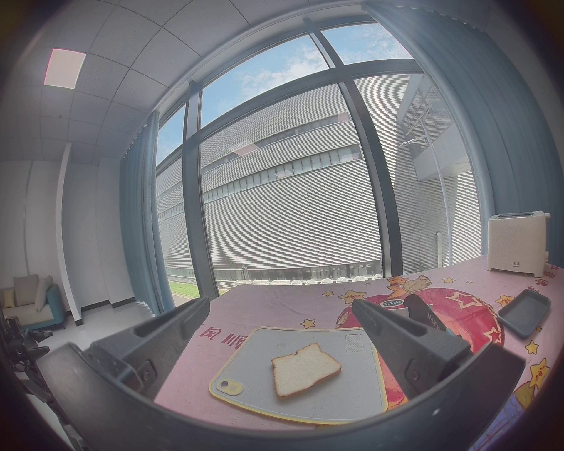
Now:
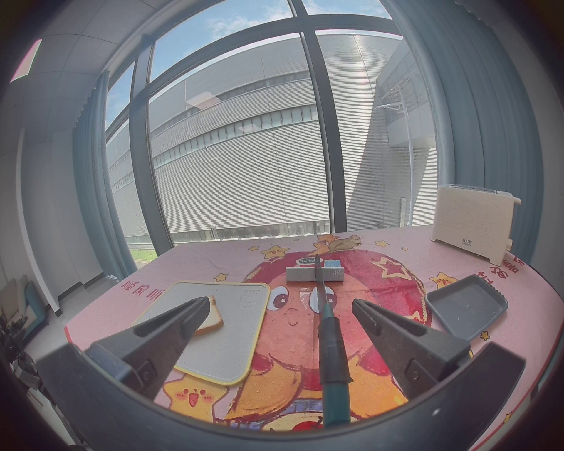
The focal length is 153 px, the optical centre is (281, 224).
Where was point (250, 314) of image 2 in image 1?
[363, 356]
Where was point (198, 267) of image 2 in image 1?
[275, 312]
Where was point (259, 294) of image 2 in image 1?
[363, 338]
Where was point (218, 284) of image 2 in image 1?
[310, 331]
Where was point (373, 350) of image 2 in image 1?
hidden
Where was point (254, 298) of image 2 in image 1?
[359, 342]
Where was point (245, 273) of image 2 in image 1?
[334, 318]
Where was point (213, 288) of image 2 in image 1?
[306, 335]
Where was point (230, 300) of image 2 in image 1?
[334, 346]
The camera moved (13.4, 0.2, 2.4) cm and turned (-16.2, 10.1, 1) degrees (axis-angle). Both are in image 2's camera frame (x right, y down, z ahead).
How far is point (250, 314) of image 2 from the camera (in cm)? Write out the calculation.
Same point in image 1: (363, 356)
Lens distortion: too large to triangulate
Depth by eye: about 20.8 cm
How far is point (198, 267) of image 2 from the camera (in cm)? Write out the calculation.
Same point in image 1: (275, 312)
Lens distortion: too large to triangulate
Depth by eye: about 35.0 cm
